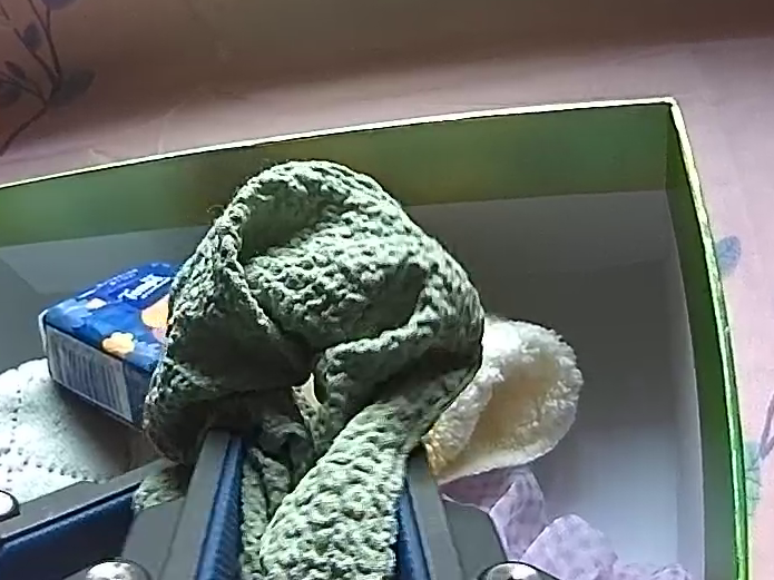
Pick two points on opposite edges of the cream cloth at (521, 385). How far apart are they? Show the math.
Physical size ≈ 4.1 cm
Endpoints: (475, 475), (550, 330)
Size in the image = √((550 − 475)² + (475 − 330)²) = 163 px
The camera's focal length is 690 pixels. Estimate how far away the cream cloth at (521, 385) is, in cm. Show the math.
Distance = focal length × physical size / size in the image = 690 × 4.1 / 163 = 17.4 cm
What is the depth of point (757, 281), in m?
0.192
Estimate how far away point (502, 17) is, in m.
0.319
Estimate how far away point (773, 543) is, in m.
0.147
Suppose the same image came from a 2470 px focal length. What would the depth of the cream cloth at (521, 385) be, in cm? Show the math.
Distance = focal length × physical size / size in the image = 2470 × 4.1 / 163 = 62.1 cm
